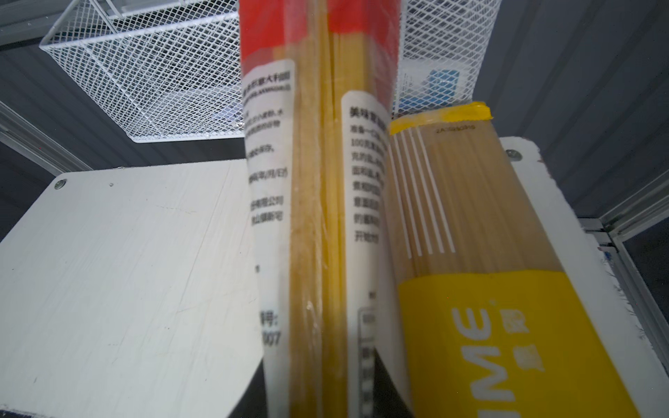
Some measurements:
Check which of the spot at (70, 137) and the yellow bag near (489, 289) is farther from the camera.
the spot at (70, 137)

How far from the camera would you say the spot at (410, 227) is? Use cm.
14.1cm

how far apart the spot at (410, 227) and the spot at (232, 165)
Use cm.
17.9cm

Guess how far the spot at (51, 221) is from the lens. Use cm.
24.5cm

